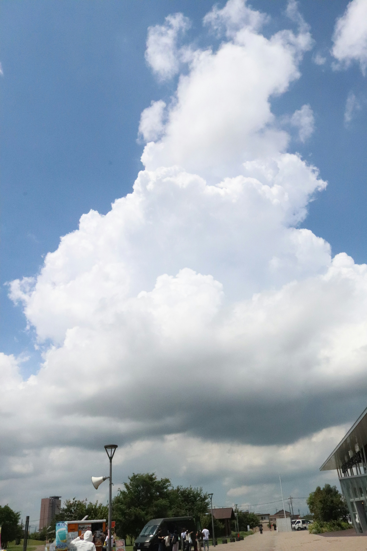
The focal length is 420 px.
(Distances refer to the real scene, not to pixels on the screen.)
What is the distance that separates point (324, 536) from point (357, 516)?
13.1ft

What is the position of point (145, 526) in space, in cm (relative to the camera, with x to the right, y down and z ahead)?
(-262, 1745, 2927)

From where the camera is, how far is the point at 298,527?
232 ft

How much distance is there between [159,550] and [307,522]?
6590 cm

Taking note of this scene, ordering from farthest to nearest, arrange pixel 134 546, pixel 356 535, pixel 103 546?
pixel 356 535 > pixel 134 546 > pixel 103 546

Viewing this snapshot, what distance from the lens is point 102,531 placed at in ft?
79.9

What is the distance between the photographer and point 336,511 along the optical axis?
44.8m

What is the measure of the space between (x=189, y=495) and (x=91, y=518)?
17514 mm

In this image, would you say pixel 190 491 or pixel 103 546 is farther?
pixel 190 491

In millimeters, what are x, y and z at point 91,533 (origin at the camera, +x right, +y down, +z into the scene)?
(-1900, 5345, 8703)

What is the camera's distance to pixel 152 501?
50.2 meters

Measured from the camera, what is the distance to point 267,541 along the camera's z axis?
4031cm

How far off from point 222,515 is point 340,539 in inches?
2162

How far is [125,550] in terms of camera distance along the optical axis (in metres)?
30.7

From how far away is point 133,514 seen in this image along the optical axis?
4800 centimetres

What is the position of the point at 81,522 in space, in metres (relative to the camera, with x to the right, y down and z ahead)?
(-5.30, 12.87, 21.91)

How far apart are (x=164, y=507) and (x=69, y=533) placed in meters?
32.1

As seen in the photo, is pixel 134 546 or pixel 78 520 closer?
pixel 134 546

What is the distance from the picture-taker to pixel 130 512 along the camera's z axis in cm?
4819

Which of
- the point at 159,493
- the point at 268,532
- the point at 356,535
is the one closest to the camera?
the point at 356,535

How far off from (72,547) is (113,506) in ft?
157

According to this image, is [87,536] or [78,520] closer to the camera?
[87,536]

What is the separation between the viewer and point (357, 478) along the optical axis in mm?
35875
